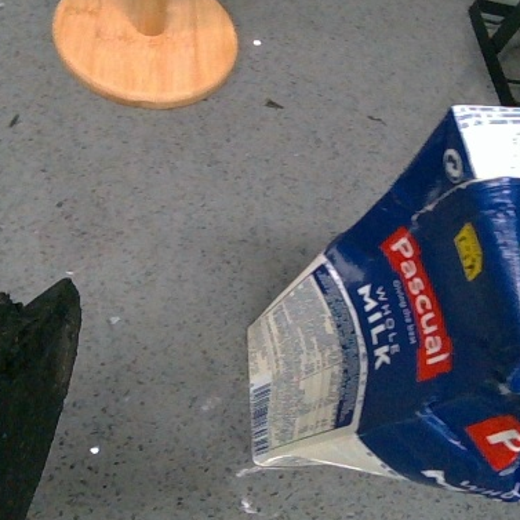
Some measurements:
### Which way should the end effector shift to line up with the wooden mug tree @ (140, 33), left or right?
Left

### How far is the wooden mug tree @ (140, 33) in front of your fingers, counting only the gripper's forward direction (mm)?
313 mm

